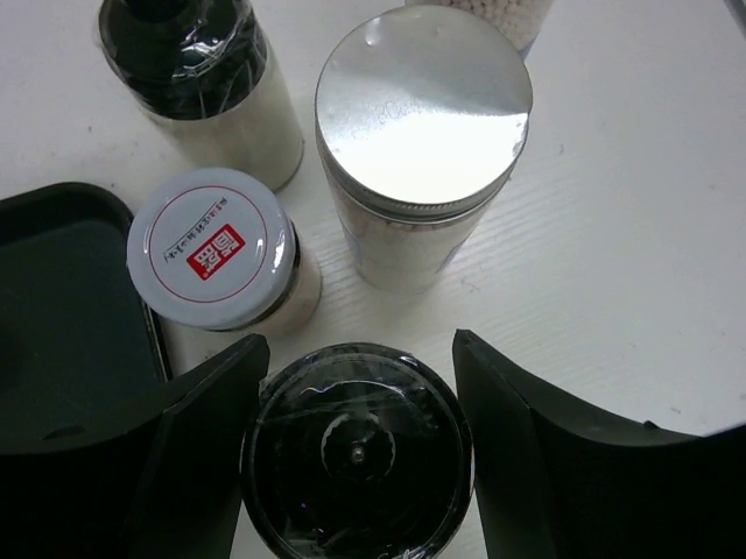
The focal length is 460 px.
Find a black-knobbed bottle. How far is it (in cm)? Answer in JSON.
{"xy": [199, 82], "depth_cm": 16.8}
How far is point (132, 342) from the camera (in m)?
0.26
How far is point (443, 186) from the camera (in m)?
0.12
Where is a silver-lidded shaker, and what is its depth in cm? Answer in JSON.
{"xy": [420, 128], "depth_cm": 11.8}
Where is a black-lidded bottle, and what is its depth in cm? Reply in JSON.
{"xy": [356, 454], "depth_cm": 10.6}
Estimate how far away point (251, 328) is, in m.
0.20
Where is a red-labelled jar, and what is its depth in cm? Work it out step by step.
Position in the image: (210, 248)
Endpoints: (219, 329), (232, 170)
Span in pixels = √((232 - 219)² + (329 - 170)²) = 160 px
Actual span ≈ 6.0 cm
Depth = focal length × actual span / span in pixels = 460 × 6.0 / 160 = 17.2 cm
